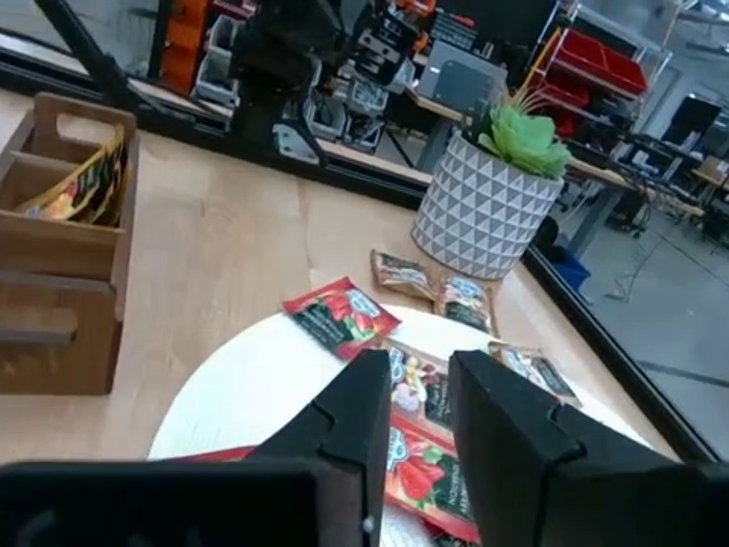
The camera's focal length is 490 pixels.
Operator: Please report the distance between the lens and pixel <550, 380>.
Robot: About 40.8 centimetres
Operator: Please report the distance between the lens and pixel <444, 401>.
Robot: About 32.4 centimetres
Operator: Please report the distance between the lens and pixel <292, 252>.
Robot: About 43.6 centimetres
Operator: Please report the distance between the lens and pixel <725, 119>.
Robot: About 451.4 centimetres
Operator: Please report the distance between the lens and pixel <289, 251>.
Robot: About 43.7 centimetres
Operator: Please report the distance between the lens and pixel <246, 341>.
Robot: About 31.6 centimetres
